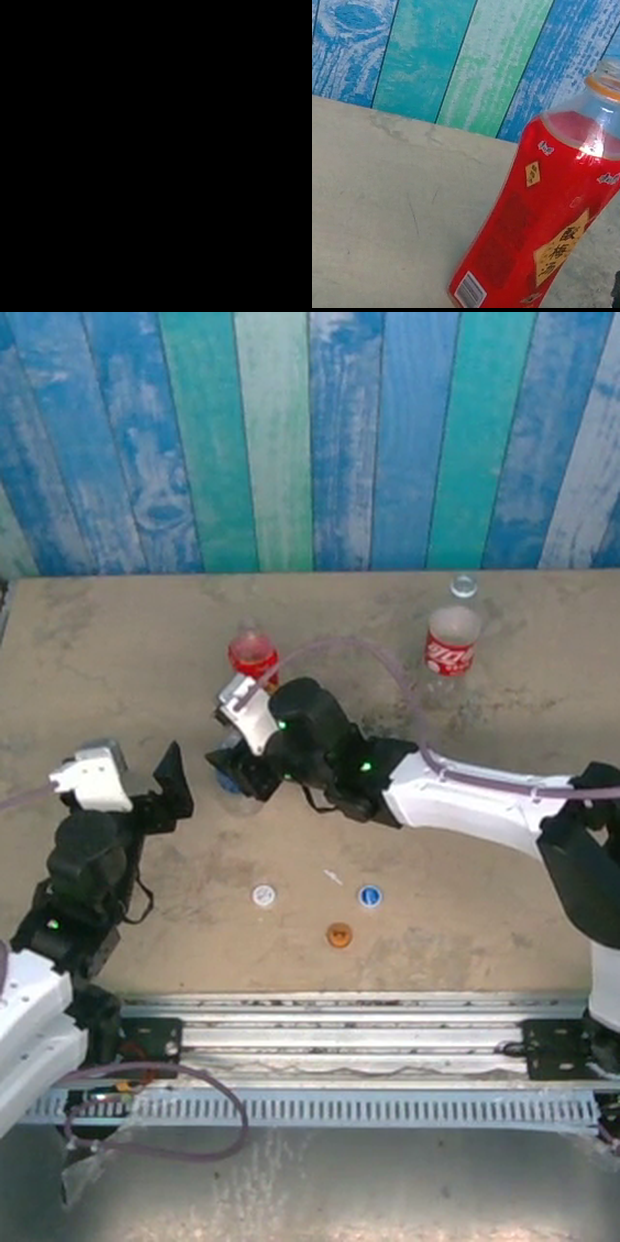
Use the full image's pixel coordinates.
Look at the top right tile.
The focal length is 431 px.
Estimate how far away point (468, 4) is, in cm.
54.1
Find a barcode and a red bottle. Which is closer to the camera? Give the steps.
Barcode: pixel (470, 293), depth: about 32.9 cm
Red bottle: pixel (534, 220), depth: about 27.3 cm
Comparison: 27.3 < 32.9
Closer: red bottle
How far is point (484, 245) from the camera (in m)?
0.314
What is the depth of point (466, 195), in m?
0.483
